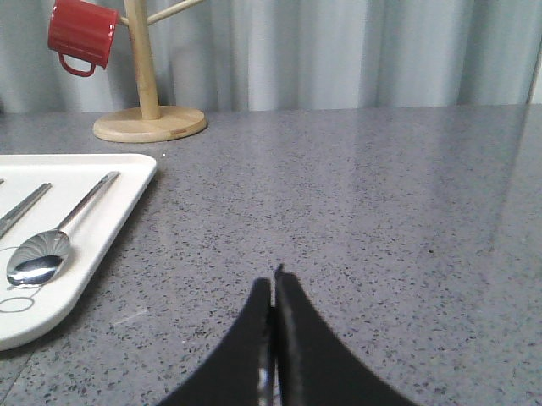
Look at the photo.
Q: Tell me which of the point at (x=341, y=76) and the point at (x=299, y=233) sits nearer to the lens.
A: The point at (x=299, y=233)
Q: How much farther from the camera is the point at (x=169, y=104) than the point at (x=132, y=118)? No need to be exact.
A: About 91 mm
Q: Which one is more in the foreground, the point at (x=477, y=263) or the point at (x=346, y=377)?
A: The point at (x=346, y=377)
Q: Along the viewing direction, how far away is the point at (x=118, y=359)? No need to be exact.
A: About 210 mm
